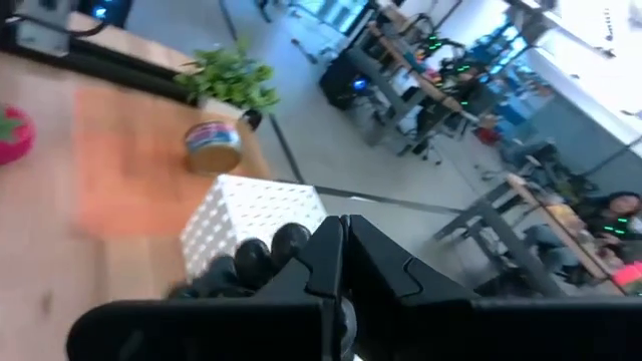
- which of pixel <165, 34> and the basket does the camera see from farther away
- Pixel <165, 34>
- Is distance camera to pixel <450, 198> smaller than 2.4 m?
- No
